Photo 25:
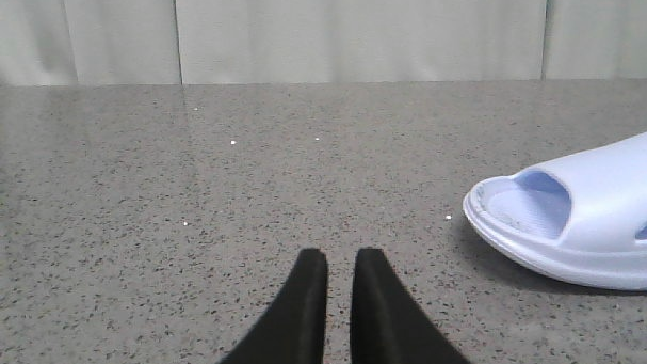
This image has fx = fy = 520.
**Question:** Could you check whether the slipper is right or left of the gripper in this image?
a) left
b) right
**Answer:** b

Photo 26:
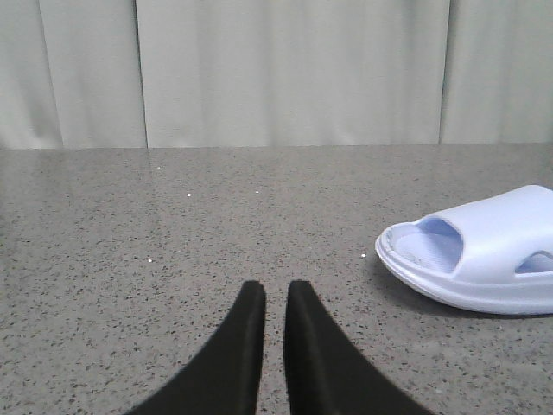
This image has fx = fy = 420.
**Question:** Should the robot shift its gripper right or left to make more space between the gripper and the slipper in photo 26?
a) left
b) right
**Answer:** a

